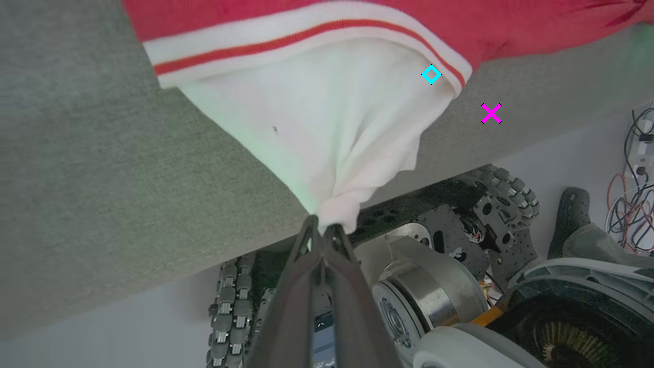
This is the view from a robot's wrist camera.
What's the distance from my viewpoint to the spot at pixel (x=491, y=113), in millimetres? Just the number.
183
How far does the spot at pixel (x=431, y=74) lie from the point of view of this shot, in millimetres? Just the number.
128
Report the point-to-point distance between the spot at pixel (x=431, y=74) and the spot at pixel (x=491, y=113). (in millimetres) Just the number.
89
